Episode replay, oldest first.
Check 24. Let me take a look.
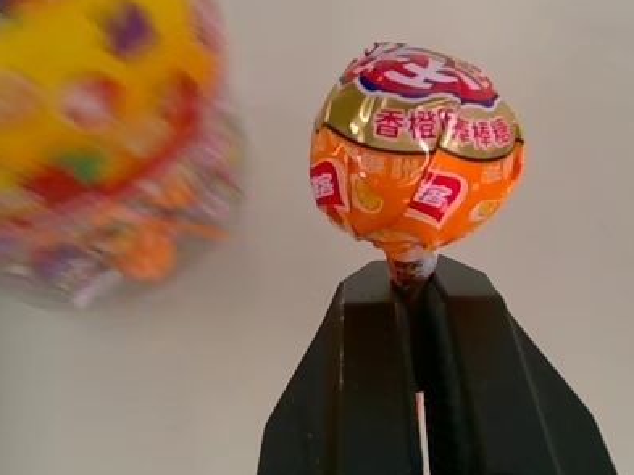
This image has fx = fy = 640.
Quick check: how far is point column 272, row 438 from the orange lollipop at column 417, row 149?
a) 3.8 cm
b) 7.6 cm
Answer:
a)
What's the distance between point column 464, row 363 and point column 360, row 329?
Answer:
1.4 cm.
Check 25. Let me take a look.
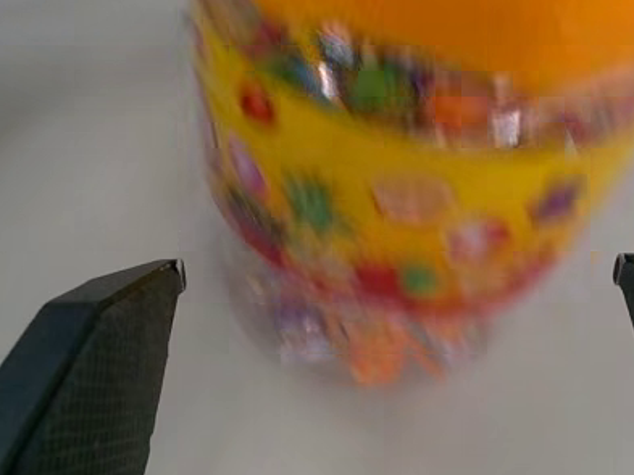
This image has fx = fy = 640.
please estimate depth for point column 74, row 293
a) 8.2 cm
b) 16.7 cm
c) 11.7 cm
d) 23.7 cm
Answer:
a)
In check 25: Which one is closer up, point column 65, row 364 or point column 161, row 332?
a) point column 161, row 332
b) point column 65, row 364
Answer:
b)
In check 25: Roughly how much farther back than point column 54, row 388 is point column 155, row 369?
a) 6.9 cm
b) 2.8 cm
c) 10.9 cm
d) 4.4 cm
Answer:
b)
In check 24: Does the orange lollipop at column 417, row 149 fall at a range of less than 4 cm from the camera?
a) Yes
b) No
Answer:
b)
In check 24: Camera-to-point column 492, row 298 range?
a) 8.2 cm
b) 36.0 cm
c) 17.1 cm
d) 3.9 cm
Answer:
a)
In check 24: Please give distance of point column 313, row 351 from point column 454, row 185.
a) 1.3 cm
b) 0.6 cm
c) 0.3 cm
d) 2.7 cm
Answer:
d)
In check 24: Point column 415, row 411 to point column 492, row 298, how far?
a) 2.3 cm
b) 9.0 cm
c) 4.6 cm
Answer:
a)
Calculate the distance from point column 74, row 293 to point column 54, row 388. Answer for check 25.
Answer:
1.9 cm.
